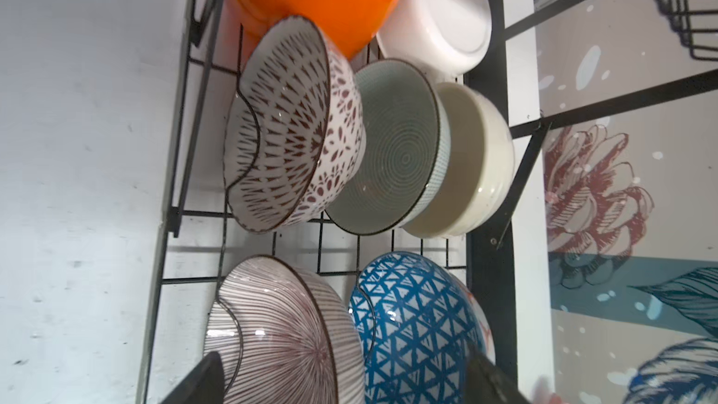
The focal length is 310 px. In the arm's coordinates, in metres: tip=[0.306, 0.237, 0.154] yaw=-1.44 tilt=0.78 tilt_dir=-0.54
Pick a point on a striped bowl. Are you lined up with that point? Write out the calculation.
Striped bowl: pixel (281, 334)
Spot straight below the gripper: (240, 292)
Gap right in the image ≈ 0.024 m
Gap up in the image ≈ -0.024 m
Image right, in the arm's axes = (cos(yaw), sin(yaw)) = (cos(-1.44), sin(-1.44)) = (0.130, -0.991)
Image up, in the arm's axes = (-sin(yaw), cos(yaw)) = (0.991, 0.130)
Move = gap right × image right + gap up × image up = 0.024 × (0.130, -0.991) + (-0.024) × (0.991, 0.130) = (-0.021, -0.027) m
New position = tip + move = (0.306, 0.237) + (-0.021, -0.027) = (0.285, 0.210) m
Length of the move = √((-0.021)² + (-0.027)²) = 0.034 m
Lined up (within 0.02 m)? 0.034 ≥ 0.02, so no
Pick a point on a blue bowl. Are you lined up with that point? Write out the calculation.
Blue bowl: pixel (411, 311)
Spot straight below the gripper: (240, 292)
Gap right in the image ≈ 0.124 m
Gap up in the image ≈ -0.021 m
Image right, in the arm's axes = (cos(yaw), sin(yaw)) = (cos(-1.44), sin(-1.44)) = (0.130, -0.991)
Image up, in the arm's axes = (-sin(yaw), cos(yaw)) = (0.991, 0.130)
Move = gap right × image right + gap up × image up = 0.124 × (0.130, -0.991) + (-0.021) × (0.991, 0.130) = (-0.005, -0.126) m
New position = tip + move = (0.306, 0.237) + (-0.005, -0.126) = (0.301, 0.111) m
Length of the move = √((-0.005)² + (-0.126)²) = 0.126 m
Lined up (within 0.02 m)? 0.126 ≥ 0.02, so no
